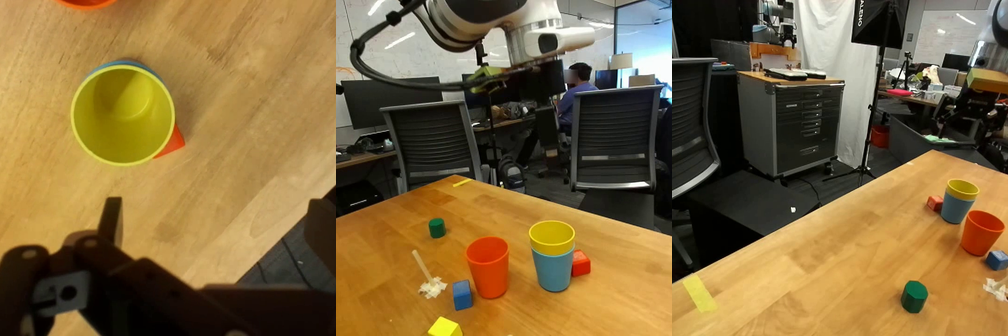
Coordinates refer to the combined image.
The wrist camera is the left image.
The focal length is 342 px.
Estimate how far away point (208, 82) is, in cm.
35.1
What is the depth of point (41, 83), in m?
0.346
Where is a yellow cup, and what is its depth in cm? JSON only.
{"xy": [124, 117], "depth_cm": 36.0}
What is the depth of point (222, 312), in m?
0.075
